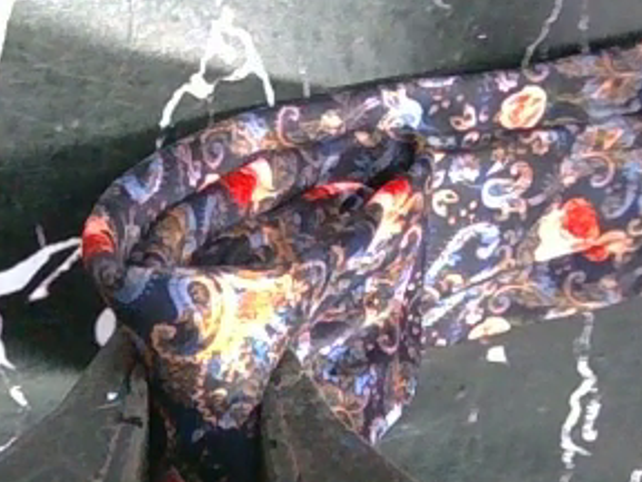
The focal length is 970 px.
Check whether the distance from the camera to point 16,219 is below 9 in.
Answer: yes
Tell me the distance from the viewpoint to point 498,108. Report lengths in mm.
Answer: around 218 mm
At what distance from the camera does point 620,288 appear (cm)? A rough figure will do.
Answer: around 25 cm
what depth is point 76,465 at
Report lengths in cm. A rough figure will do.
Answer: around 9 cm
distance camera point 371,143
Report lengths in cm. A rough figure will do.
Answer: around 19 cm
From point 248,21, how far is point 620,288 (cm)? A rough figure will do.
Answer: around 12 cm
